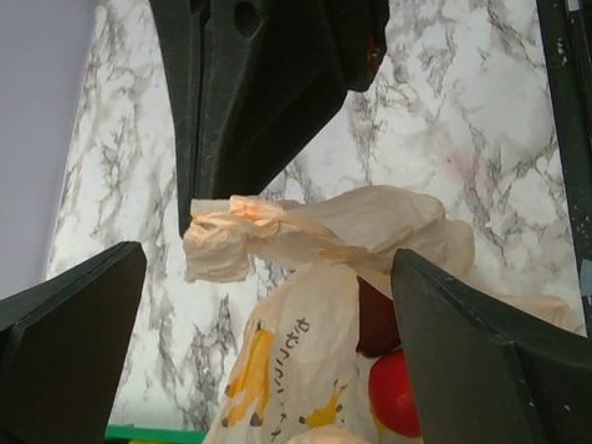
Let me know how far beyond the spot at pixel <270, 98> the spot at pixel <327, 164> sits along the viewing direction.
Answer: 43.1 centimeters
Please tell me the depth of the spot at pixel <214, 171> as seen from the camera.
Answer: 15.4 centimeters
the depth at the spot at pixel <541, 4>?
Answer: 53.9 centimeters
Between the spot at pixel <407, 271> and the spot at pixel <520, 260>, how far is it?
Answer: 39.2 centimeters
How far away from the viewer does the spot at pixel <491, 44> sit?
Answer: 55.0 centimeters
